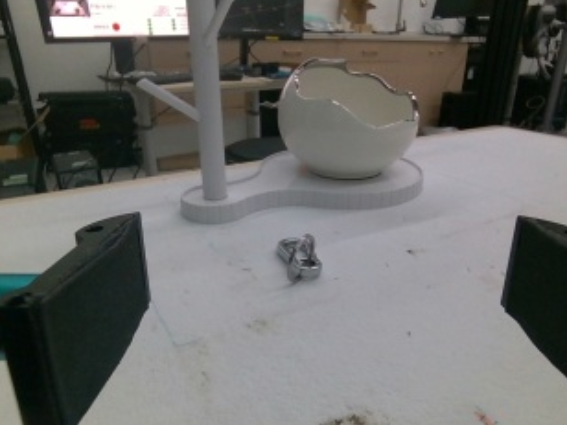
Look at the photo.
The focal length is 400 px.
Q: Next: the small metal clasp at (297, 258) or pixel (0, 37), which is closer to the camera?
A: the small metal clasp at (297, 258)
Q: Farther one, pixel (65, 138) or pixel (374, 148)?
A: pixel (65, 138)
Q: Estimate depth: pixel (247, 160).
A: roughly 1.251m
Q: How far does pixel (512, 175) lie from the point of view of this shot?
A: roughly 0.446m
